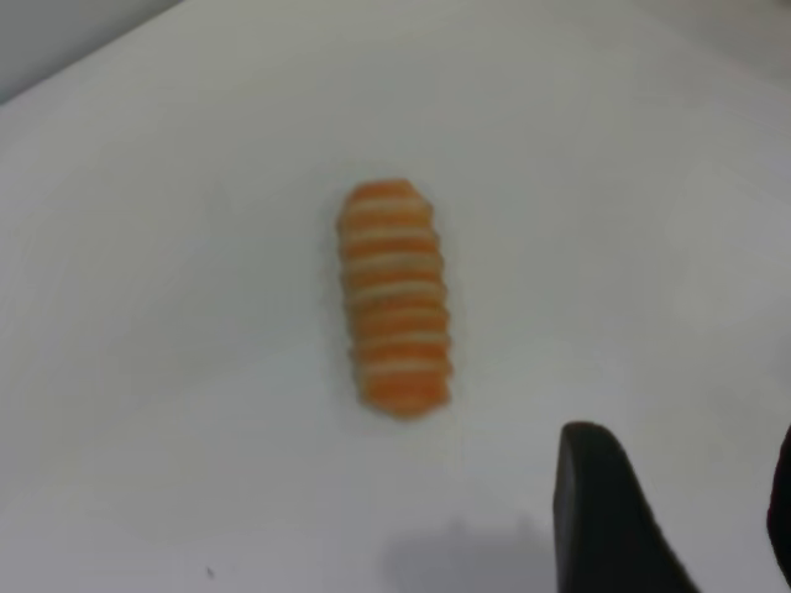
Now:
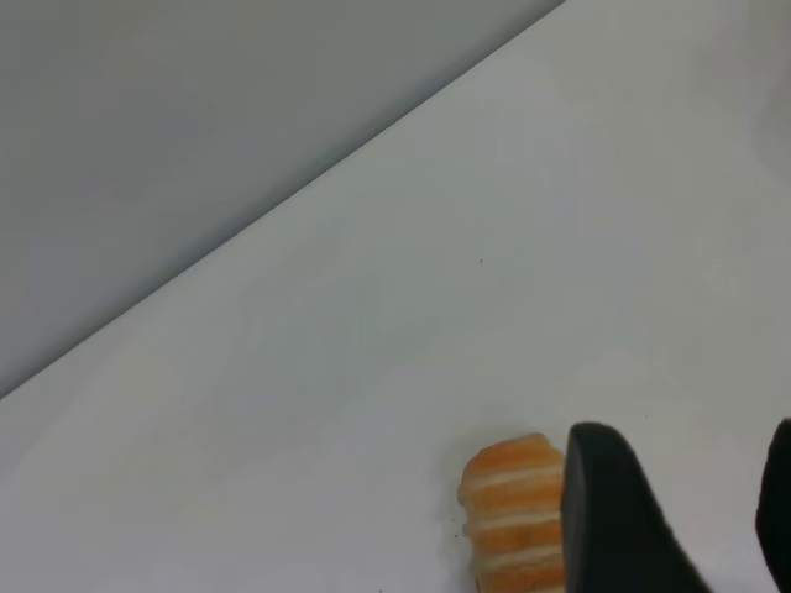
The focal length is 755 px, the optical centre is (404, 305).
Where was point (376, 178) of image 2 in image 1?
out of view
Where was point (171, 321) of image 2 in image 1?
[95, 86]
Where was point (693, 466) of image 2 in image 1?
[526, 216]
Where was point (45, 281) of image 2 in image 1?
out of view
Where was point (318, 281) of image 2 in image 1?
[232, 59]
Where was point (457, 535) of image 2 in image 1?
[334, 264]
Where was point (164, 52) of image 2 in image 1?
out of view
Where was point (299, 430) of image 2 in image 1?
[206, 180]
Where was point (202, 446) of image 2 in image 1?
[118, 189]
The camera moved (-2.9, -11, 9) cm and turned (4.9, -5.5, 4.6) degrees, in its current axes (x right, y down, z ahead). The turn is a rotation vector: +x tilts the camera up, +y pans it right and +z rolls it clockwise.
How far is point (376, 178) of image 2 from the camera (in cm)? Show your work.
Same point in image 1: out of view, so can't triangulate
Estimated depth ≈ 52.6 cm
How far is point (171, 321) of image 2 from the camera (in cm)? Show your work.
Same point in image 1: (95, 86)
Lens distortion: small
Corrected for the turn = (95, 86) rotated by (-4.9, 5.5, -4.6) degrees = (169, 182)
Shift in y = 182 − 321 = -139 px
Pixels from centre = 182 − 305 = -123 px
Depth = (focal length × move down − pixels from centre × move ahead) ÷ shift = (755 × (-11) − (-123) × 9) ÷ (-139) = (-8305 − (-1107)) ÷ (-139) = -7198 ÷ (-139) = 51.8 cm
